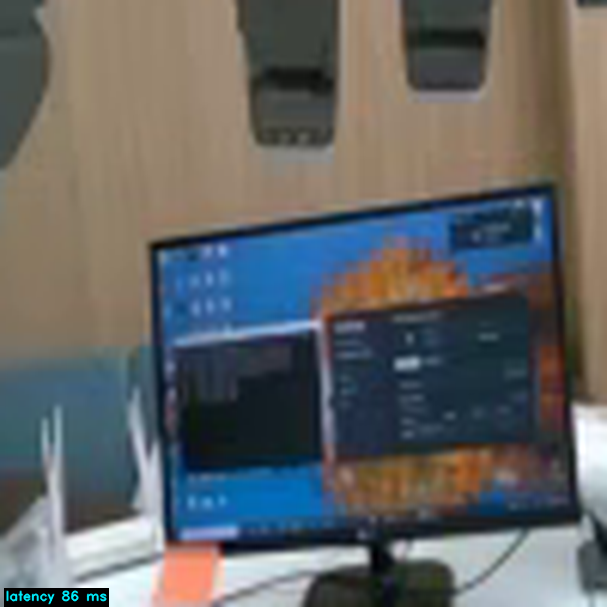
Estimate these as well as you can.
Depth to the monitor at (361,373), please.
1.09 m
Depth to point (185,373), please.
1.14 m
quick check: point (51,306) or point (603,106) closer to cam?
Point (603,106)
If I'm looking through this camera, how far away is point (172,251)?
1.15 m
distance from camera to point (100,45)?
2.82 m
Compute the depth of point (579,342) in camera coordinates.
2.48 m
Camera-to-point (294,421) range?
1.11 m
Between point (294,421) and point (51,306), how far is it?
1.97 m
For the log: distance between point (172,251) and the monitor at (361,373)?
0.28 m
